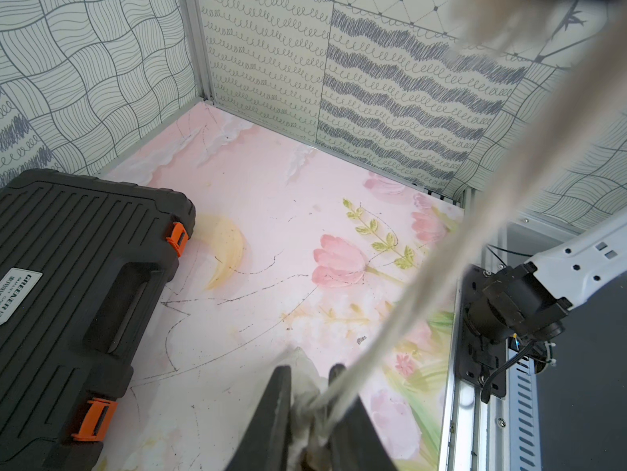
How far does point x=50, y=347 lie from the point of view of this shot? 301 millimeters.
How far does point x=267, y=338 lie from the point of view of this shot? 410 millimeters.
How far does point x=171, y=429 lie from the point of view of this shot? 339 millimeters.
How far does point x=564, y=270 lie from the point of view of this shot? 308 millimeters.
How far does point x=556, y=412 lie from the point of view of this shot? 403 millimeters.
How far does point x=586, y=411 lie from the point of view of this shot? 409 millimeters.
